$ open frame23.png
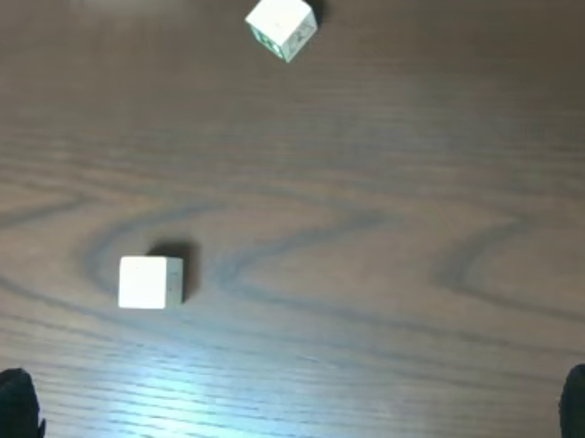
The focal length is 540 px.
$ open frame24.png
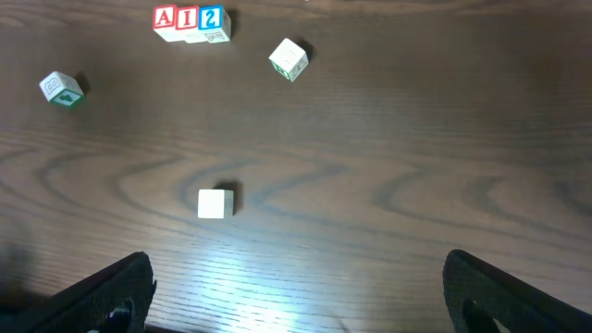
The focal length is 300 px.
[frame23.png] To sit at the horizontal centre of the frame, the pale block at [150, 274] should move right.
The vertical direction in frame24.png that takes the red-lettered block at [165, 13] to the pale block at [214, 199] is down.
